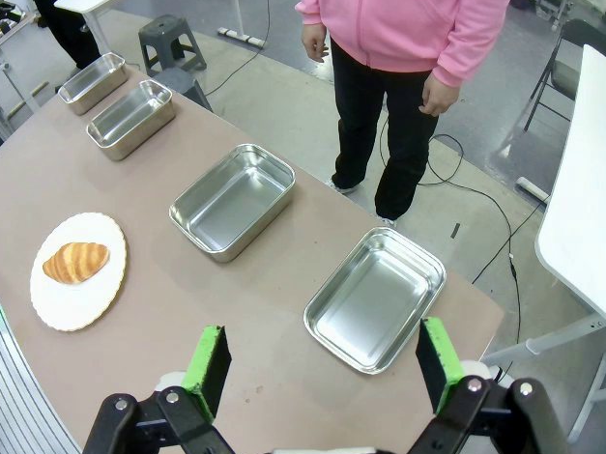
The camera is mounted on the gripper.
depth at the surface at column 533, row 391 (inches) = 3
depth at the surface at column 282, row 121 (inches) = 76
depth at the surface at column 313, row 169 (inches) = 69
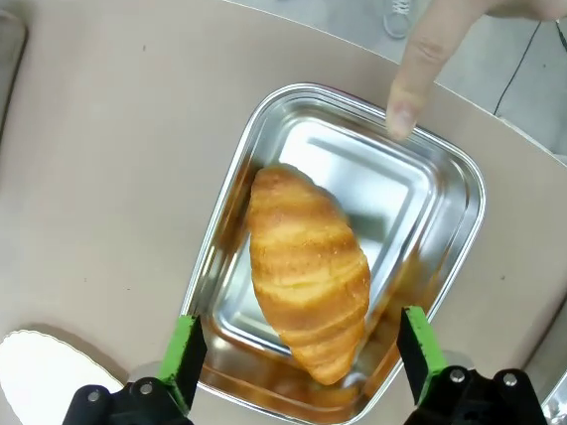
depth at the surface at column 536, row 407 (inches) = 3
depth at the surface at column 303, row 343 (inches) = 8
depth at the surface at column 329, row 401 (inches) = 8
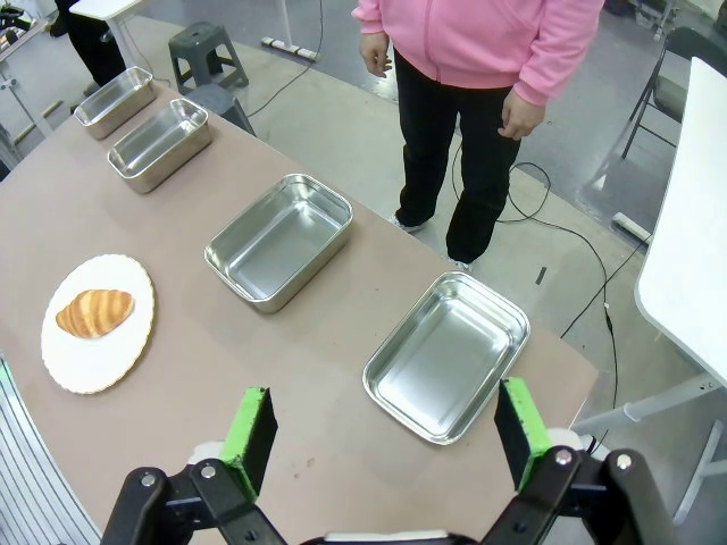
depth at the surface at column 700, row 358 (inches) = 19
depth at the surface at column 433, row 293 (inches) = 19
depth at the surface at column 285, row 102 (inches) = 83
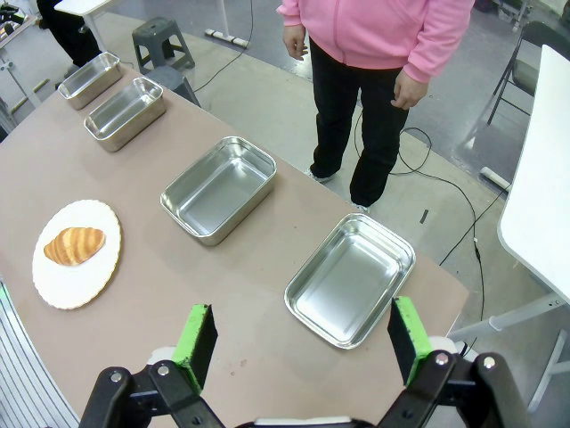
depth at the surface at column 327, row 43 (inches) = 31
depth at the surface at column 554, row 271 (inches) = 19
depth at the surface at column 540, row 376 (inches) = 43
